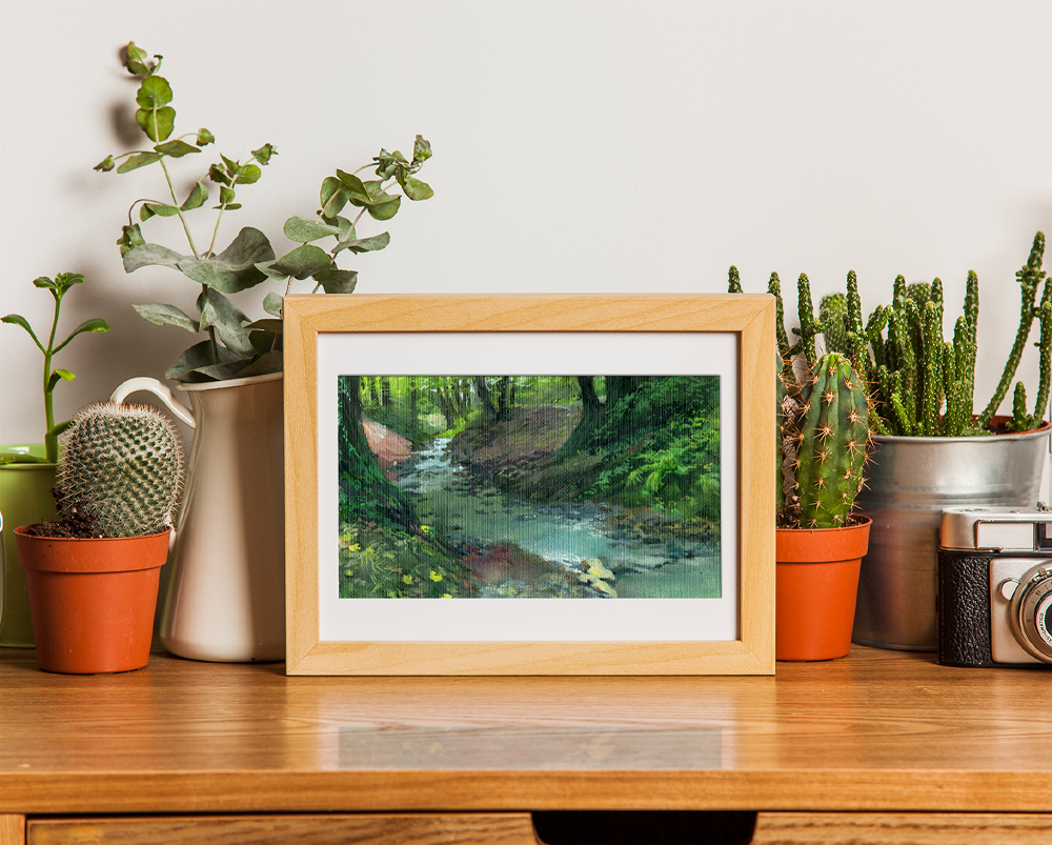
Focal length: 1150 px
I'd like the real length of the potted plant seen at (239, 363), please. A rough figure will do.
~0.34 m
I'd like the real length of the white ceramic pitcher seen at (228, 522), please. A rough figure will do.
~0.16 m
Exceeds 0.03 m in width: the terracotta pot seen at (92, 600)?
Yes
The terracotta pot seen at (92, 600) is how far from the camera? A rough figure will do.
~0.61 m
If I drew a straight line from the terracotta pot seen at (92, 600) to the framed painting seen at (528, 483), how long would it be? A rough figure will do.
~0.24 m
